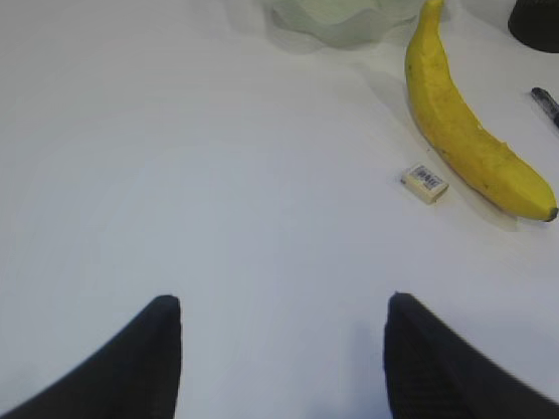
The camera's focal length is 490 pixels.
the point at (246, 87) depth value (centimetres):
49.3
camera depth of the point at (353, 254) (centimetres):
38.4
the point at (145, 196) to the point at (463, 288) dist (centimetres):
26.3
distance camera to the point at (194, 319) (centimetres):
35.6
